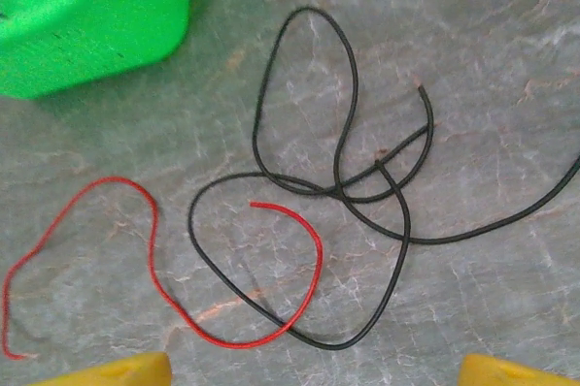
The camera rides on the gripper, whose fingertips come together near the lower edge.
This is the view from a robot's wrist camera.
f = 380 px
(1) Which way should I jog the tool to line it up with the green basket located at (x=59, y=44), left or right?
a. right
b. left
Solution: b
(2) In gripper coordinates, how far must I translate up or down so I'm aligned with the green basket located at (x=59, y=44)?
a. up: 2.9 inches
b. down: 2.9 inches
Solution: a
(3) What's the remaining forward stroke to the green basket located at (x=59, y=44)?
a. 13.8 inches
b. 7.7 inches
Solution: b
